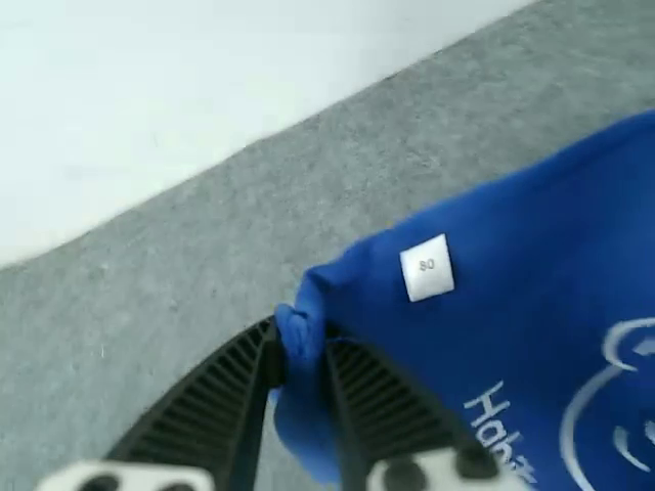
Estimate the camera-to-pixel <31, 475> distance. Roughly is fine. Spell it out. three hundred twenty-seven millimetres
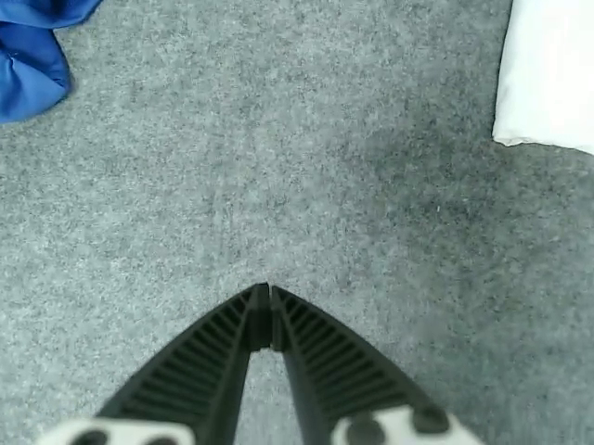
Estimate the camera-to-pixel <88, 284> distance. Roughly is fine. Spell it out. two hundred fifty-one millimetres
